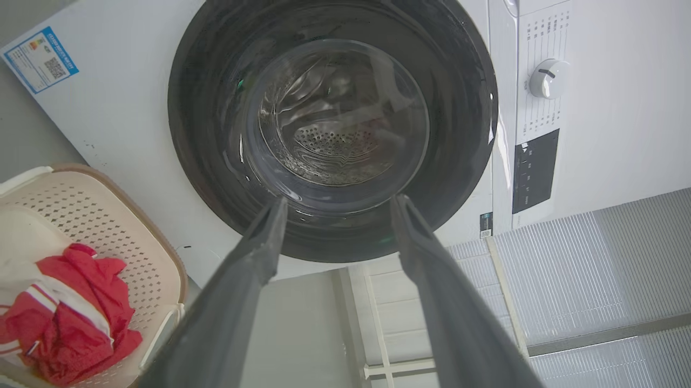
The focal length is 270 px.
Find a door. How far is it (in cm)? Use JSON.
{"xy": [332, 124], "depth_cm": 47.1}
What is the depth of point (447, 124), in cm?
39.7
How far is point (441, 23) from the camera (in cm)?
31.8
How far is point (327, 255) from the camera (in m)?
0.527
